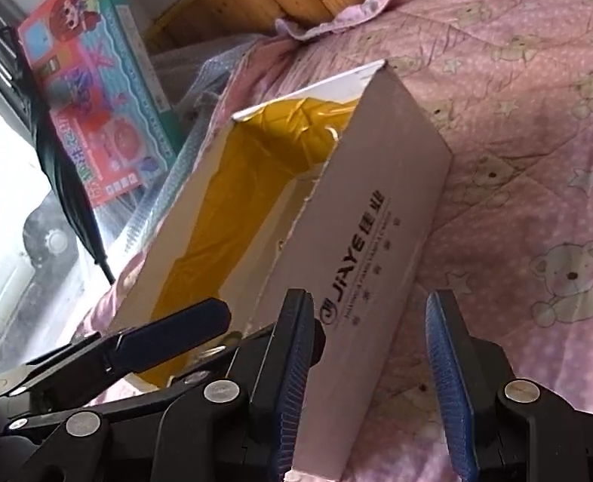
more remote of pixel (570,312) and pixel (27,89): pixel (27,89)
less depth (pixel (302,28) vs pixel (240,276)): pixel (240,276)
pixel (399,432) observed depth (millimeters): 297
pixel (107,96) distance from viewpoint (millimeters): 899
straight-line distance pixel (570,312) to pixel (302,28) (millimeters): 777
